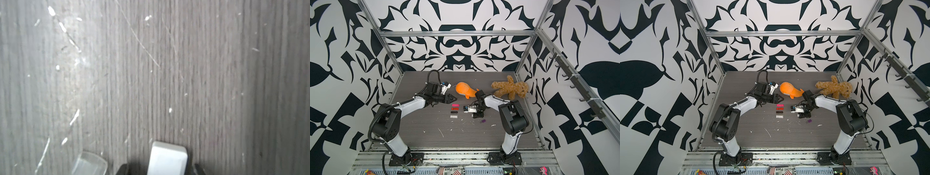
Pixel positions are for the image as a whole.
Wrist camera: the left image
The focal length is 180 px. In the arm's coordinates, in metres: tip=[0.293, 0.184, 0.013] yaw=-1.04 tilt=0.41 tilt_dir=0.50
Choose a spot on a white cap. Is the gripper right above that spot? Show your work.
White cap: pixel (166, 165)
Going straight down, the gripper lands at: (164, 172)
Offset right in the image ~ 0.001 m
Offset up in the image ~ 0.006 m
Image right, in the arm's axes = (cos(yaw), sin(yaw)) = (cos(-1.04), sin(-1.04)) = (0.506, -0.862)
Image up, in the arm's axes = (-sin(yaw), cos(yaw)) = (0.862, 0.506)
Move = offset right * image right + offset up * image up = 0.001 * (0.506, -0.862) + 0.006 * (0.862, 0.506) = (0.006, 0.002) m
New position = tip + move = (0.293, 0.184) + (0.006, 0.002) = (0.299, 0.186) m
Length of the move = sqrt(0.006**2 + 0.002**2) = 0.006 m
Lined up (within 0.02 m)? 0.006 < 0.02, so yes
